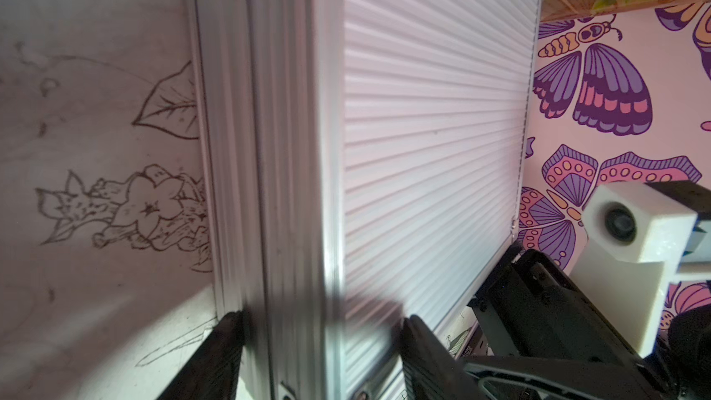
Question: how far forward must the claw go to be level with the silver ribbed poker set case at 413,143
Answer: 1.2 cm

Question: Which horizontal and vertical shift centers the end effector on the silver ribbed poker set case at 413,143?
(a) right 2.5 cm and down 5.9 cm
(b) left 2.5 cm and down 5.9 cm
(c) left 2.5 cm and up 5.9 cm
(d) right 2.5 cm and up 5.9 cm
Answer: d

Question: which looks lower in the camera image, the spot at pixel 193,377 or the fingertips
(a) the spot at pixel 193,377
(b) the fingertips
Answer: a

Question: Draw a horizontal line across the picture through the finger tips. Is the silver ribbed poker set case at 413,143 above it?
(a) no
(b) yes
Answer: b

